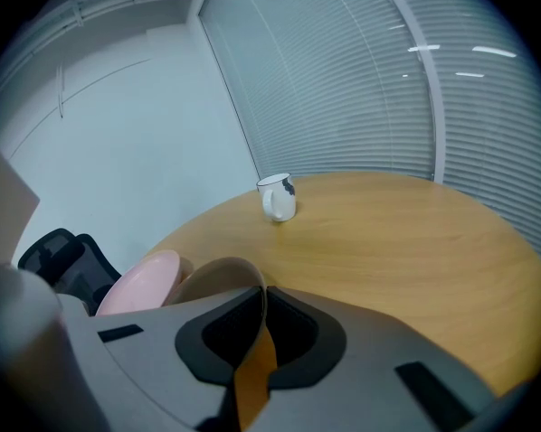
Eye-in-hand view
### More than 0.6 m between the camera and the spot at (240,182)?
Yep.

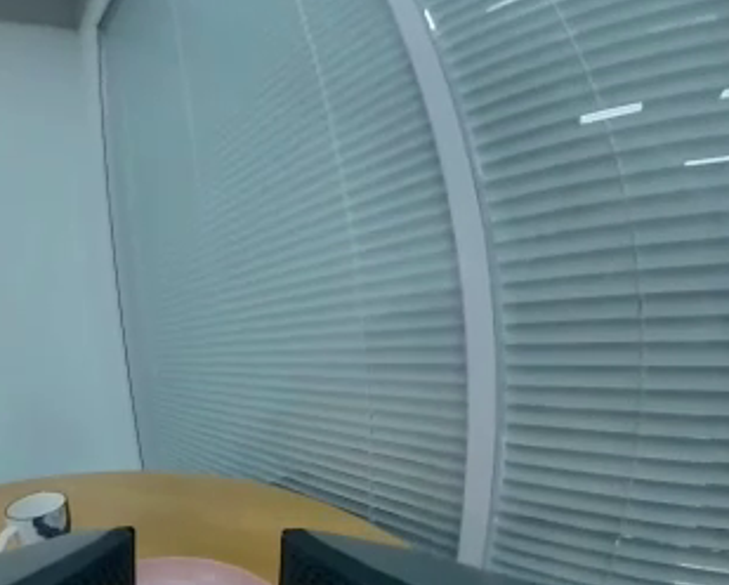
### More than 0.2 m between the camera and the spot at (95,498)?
Yep.

